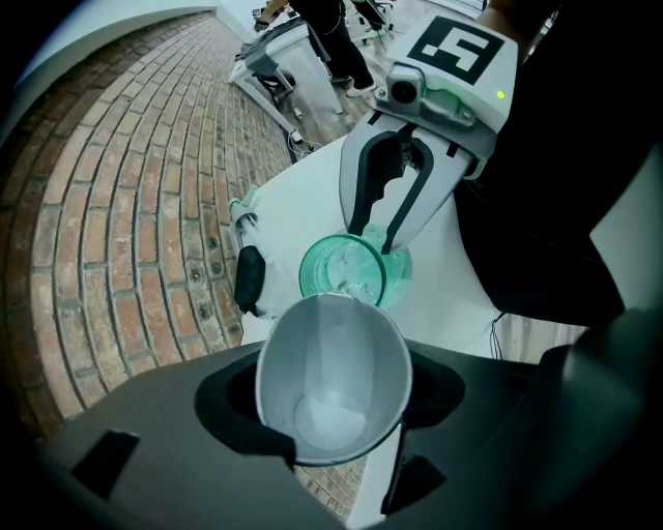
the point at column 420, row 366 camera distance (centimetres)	6
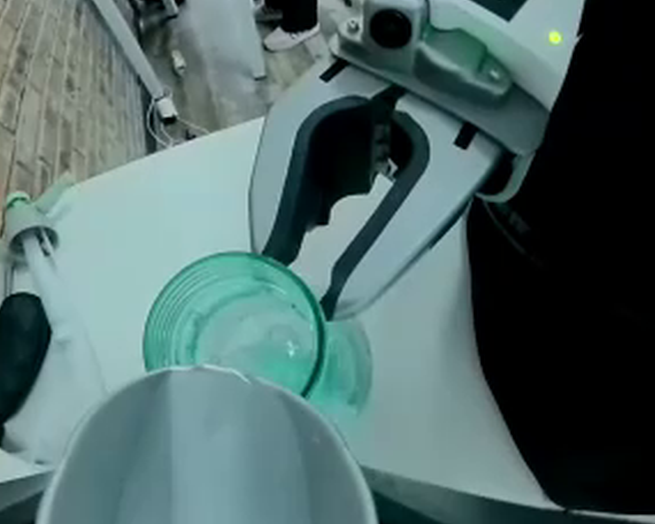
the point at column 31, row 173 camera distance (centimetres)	48
